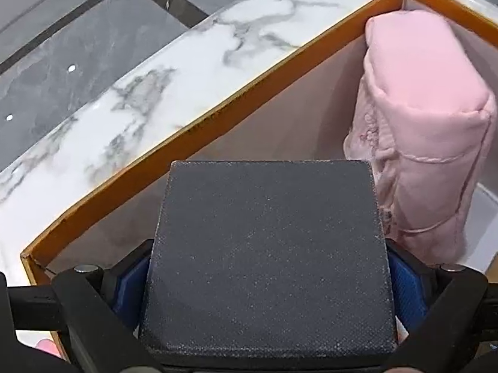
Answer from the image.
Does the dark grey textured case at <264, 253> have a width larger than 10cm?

nope

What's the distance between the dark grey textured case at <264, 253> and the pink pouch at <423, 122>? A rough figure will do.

approximately 7cm

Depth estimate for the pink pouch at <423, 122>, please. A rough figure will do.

approximately 14cm

